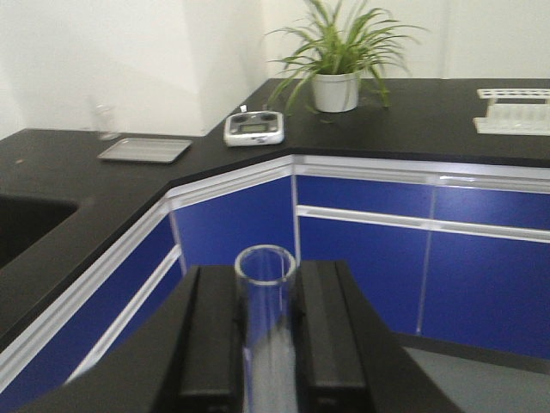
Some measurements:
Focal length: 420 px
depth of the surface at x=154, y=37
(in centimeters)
Roughly 117.6 centimeters from the viewpoint.

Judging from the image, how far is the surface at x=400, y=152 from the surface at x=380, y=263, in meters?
About 0.387 meters.

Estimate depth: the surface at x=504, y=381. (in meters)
1.345 meters or so.

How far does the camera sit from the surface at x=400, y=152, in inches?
42.8 inches, roughly.

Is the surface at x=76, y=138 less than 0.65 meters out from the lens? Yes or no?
no

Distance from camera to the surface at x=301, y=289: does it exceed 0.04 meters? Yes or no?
yes

